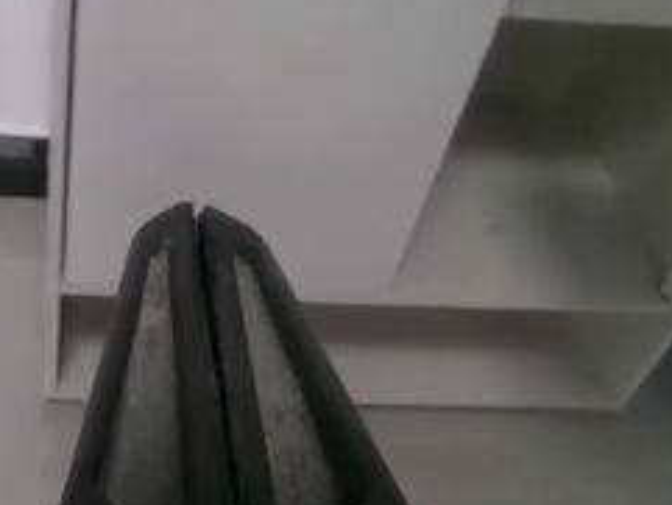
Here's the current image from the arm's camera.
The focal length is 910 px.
**Question:** Estimate how far point (288, 227) lies from point (550, 358) in the physical scene. Tell me briefly.
**Answer:** Approximately 31.8cm.

**Question:** Work out whether point (68, 110) or point (531, 241) is the more distant one. Tell me briefly.
**Answer:** I'd go with point (531, 241).

**Question:** how far point (57, 241) from point (531, 241)
Tell me briefly.
**Answer:** Looks like 35.1cm.

